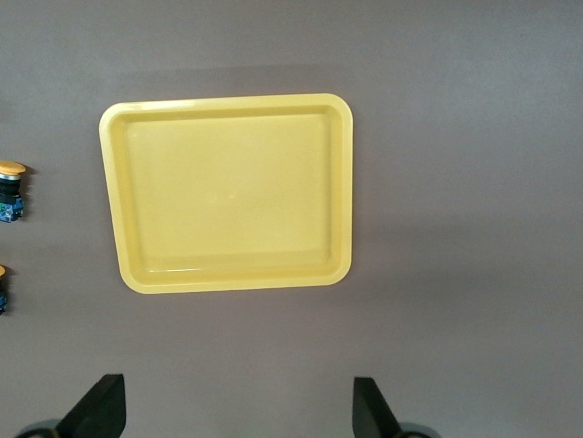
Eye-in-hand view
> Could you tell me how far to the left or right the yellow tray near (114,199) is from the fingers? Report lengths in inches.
left: 7.8 inches
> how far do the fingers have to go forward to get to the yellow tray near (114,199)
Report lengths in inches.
15.1 inches
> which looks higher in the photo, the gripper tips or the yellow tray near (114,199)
the yellow tray near (114,199)
